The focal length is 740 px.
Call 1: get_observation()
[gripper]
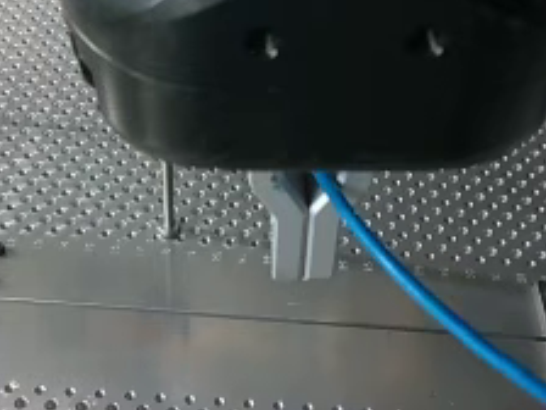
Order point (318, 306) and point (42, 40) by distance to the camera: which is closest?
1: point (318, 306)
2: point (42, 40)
1: point (318, 306)
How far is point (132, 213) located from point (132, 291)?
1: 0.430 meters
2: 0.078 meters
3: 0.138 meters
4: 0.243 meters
2: 0.078 meters
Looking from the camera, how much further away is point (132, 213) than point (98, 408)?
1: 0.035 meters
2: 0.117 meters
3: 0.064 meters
2: 0.117 meters
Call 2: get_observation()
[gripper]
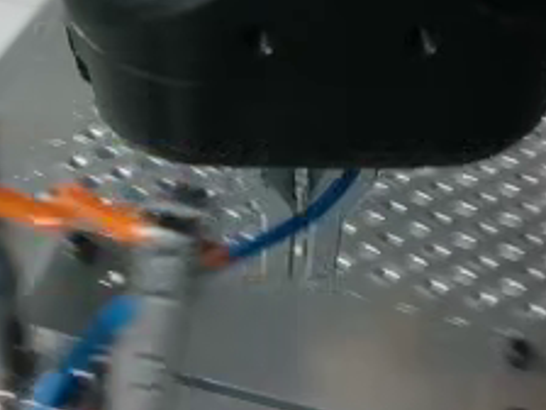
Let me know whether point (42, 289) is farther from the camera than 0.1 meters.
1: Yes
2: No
1: Yes
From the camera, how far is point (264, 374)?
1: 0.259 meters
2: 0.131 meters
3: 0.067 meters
1: 0.259 meters
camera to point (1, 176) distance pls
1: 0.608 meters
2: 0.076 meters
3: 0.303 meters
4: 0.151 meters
3: 0.303 meters
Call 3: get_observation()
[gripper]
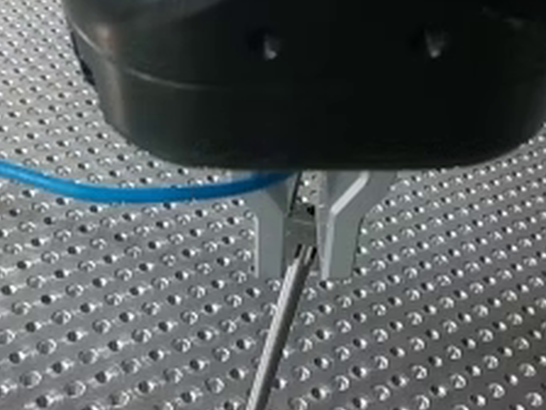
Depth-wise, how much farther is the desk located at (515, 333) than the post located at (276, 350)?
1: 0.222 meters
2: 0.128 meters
2: 0.128 meters
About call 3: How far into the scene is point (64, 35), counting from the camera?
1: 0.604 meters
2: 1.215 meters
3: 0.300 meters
1: 0.604 meters
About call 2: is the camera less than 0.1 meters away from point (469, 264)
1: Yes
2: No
2: No
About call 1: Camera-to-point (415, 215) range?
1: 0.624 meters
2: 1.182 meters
1: 0.624 meters
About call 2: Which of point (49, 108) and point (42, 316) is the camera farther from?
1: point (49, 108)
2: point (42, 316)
1: point (49, 108)
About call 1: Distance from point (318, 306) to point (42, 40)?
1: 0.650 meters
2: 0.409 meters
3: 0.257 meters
2: 0.409 meters
